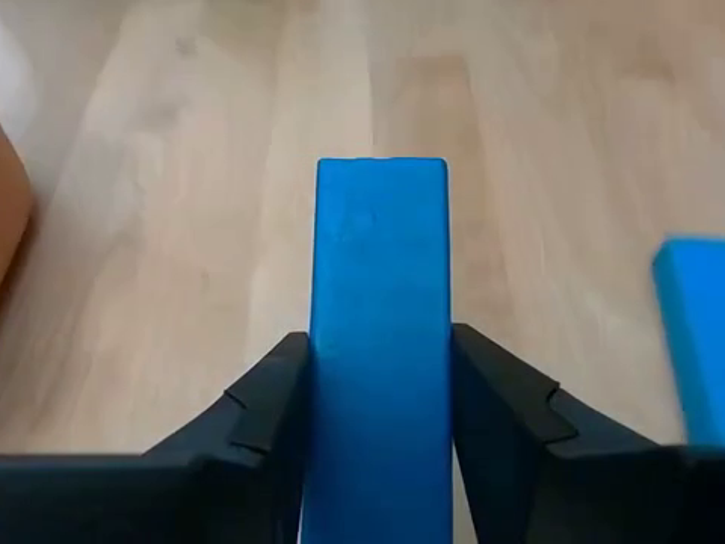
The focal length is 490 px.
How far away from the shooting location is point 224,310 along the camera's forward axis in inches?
6.89

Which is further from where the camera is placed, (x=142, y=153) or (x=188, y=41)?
(x=188, y=41)

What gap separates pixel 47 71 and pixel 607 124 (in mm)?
280

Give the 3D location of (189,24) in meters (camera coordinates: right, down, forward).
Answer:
(-0.097, -0.139, 0.267)

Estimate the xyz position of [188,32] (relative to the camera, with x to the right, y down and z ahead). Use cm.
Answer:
(-9.7, -13.3, 26.4)

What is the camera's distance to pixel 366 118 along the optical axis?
22.6cm

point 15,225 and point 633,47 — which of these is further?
point 633,47

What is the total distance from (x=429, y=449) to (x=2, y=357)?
0.524 ft

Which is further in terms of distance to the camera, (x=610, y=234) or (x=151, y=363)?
(x=610, y=234)

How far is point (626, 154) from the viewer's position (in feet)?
0.697

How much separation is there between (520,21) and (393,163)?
202 mm

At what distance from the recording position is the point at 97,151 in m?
0.218

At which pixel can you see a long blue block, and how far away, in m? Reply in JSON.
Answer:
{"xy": [382, 287], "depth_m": 0.100}

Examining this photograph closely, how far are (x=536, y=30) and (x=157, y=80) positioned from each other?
0.642 feet

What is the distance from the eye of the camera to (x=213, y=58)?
25.2 cm

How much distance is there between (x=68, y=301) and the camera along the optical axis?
0.177 meters

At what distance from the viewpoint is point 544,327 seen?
172mm

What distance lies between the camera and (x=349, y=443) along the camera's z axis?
9.2 cm
